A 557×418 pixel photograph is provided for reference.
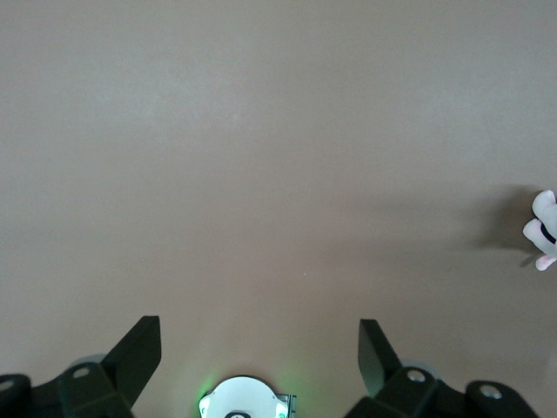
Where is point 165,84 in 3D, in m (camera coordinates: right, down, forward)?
(-0.195, -0.216, 0.568)

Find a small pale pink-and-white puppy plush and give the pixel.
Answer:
(543, 231)

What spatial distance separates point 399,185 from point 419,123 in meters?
0.11

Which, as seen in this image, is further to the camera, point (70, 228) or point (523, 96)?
point (70, 228)

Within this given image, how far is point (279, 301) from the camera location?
642mm

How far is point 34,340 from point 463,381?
867mm

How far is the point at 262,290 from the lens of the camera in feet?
2.10

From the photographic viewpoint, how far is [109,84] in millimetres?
571

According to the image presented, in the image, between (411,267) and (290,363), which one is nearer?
(411,267)

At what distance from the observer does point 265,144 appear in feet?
1.91

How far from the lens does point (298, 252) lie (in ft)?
2.03

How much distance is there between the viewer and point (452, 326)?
2.087ft

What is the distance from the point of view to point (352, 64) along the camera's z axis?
0.55 m

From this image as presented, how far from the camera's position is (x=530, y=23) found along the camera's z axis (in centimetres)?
52.5

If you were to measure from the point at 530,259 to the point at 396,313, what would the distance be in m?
0.26

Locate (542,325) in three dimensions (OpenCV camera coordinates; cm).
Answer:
(49.1, 21.1, 62.8)

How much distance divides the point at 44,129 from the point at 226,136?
1.069 feet
